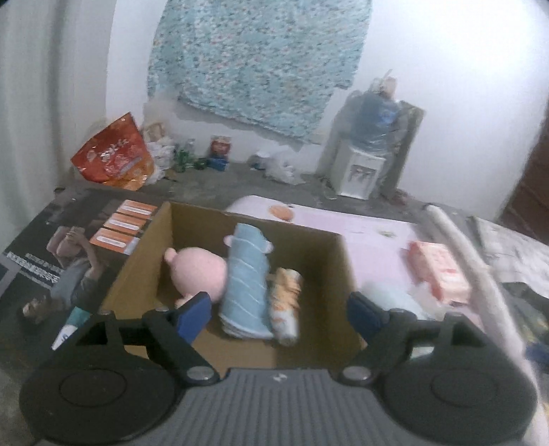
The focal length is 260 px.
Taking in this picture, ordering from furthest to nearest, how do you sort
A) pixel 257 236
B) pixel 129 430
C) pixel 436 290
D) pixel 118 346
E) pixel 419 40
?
1. pixel 419 40
2. pixel 436 290
3. pixel 257 236
4. pixel 118 346
5. pixel 129 430

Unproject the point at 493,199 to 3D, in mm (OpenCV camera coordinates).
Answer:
(2353, -297, 2113)

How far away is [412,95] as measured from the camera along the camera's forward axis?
1.620 m

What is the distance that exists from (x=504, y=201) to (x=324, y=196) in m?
2.274

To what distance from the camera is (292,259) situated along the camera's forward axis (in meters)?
0.443

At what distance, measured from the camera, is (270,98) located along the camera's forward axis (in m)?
1.698

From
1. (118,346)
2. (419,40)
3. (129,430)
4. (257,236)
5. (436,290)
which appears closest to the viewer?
(129,430)

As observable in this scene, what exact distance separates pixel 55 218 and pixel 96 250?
0.682 feet

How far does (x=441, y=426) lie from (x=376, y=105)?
1832 mm

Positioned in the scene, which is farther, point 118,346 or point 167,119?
point 167,119

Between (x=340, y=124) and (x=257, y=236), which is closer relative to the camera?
(x=257, y=236)

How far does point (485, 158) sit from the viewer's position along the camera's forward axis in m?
1.865

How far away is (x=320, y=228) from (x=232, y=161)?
1426 millimetres

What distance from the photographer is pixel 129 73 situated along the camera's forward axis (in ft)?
4.214

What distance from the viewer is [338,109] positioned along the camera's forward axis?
68.73 inches

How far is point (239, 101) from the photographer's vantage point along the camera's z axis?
5.571ft

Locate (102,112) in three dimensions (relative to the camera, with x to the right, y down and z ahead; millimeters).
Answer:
(-939, -618, 1127)

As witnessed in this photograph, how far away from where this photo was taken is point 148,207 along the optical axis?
64.9 cm

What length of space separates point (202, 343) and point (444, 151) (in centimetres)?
228.4

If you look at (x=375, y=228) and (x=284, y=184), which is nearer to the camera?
(x=375, y=228)

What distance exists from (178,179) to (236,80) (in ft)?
2.557

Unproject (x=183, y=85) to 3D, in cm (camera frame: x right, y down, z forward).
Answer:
(-63.6, -97.0, 159.5)

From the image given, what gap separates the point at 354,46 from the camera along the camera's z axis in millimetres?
1486
